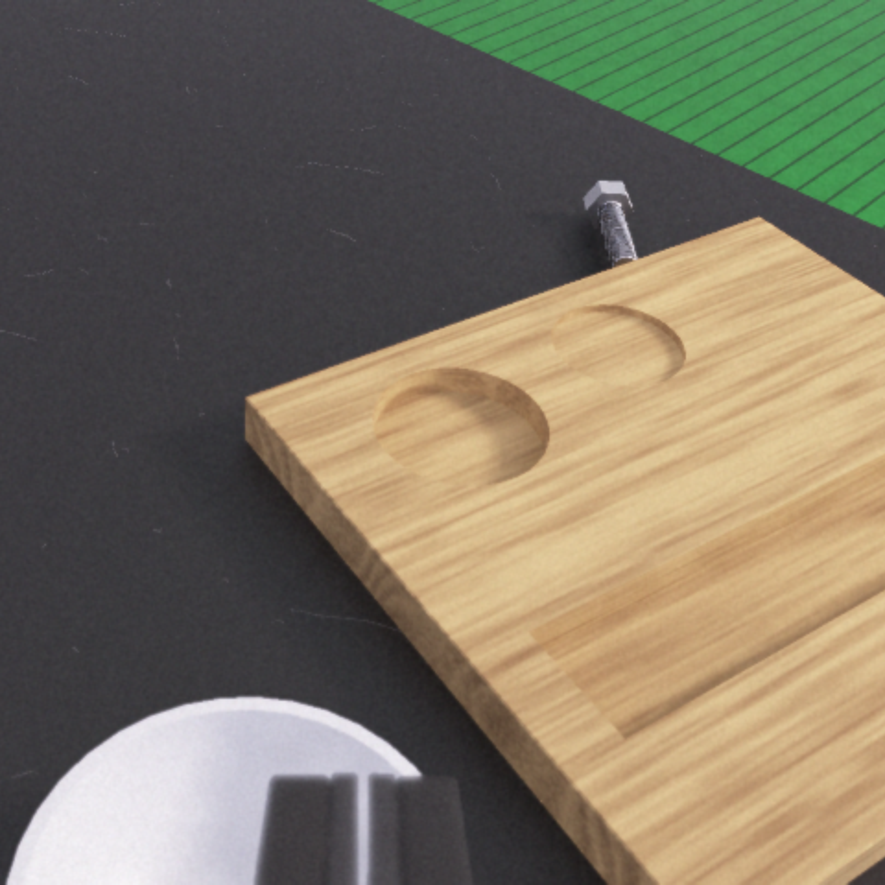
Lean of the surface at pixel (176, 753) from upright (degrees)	22°
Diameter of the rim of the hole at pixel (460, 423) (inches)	2.0 in
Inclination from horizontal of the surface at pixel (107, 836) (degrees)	56°
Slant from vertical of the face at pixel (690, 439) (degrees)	90°
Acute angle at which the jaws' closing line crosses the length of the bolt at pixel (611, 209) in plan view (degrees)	90°
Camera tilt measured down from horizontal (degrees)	42°
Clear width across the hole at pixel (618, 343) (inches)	1.6 in
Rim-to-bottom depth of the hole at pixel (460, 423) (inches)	0.4 in
